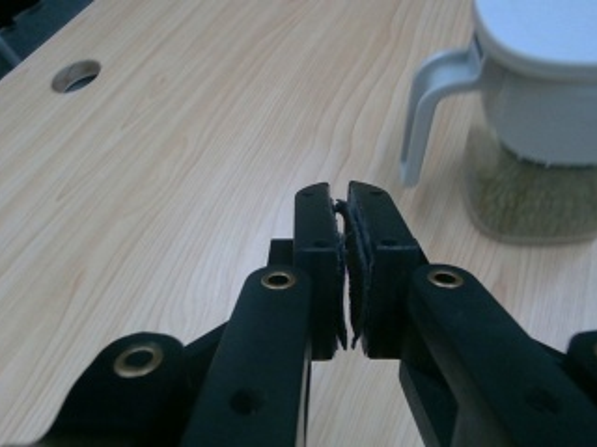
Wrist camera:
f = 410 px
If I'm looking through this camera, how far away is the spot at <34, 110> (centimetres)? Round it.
Somewhere near 37 cm.
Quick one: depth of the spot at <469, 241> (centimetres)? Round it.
The camera is 22 cm from the spot at <469, 241>.
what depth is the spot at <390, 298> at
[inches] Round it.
Roughly 3 in from the viewpoint.
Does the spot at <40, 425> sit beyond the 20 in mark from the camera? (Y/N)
N
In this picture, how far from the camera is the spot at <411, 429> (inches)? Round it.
Around 7 in.
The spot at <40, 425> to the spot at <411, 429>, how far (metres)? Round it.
Close to 0.18 m.
